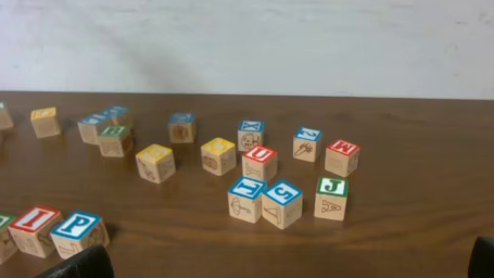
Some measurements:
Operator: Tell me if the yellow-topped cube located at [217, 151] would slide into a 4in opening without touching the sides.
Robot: Yes.
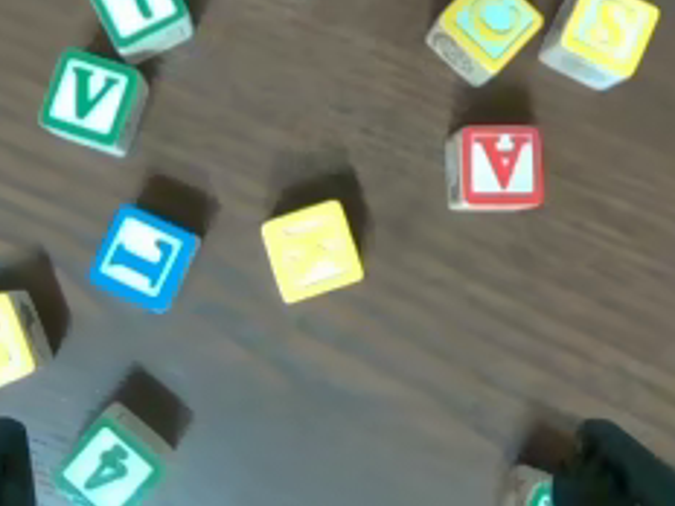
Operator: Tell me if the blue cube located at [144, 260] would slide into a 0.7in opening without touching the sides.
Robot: No.
